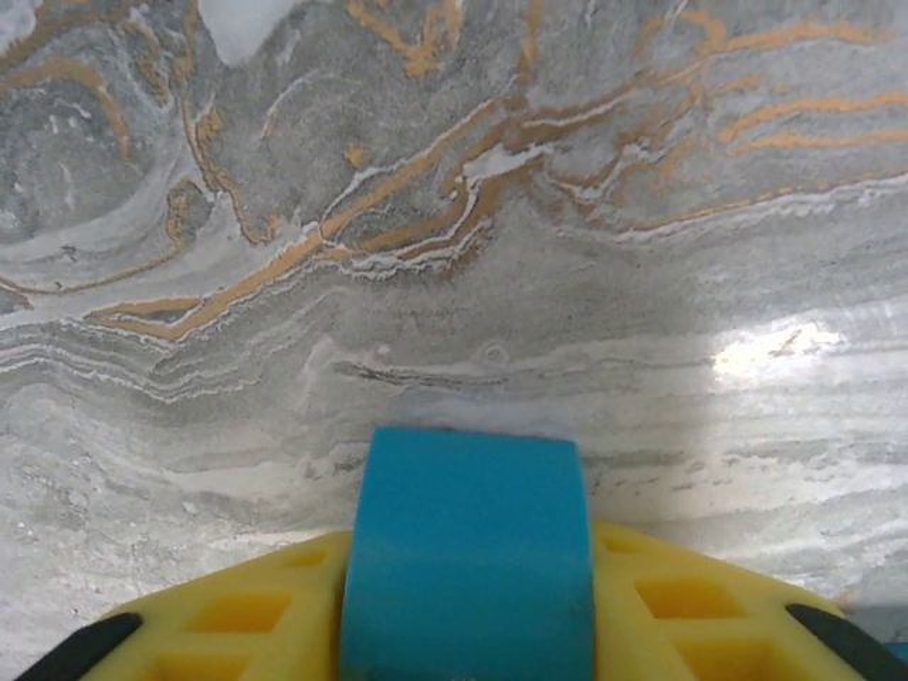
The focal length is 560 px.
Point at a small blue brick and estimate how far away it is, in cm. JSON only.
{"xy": [471, 568], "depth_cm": 7.0}
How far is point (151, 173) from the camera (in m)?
0.08
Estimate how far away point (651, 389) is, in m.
0.08
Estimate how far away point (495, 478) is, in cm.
7.9
